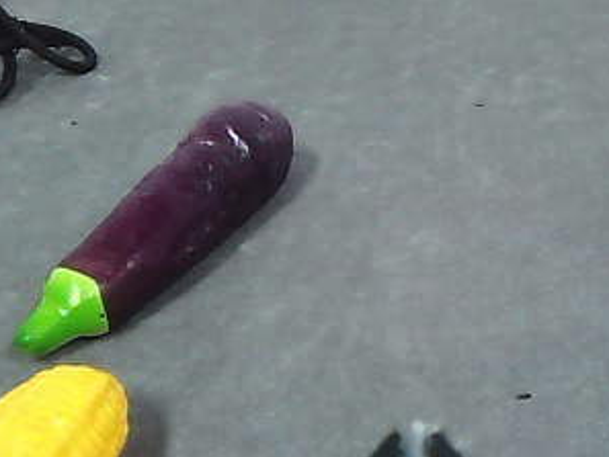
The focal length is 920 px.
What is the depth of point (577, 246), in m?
0.389
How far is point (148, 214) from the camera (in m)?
0.360
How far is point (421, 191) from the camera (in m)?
0.433
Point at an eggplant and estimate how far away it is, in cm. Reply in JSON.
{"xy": [226, 169], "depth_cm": 38.8}
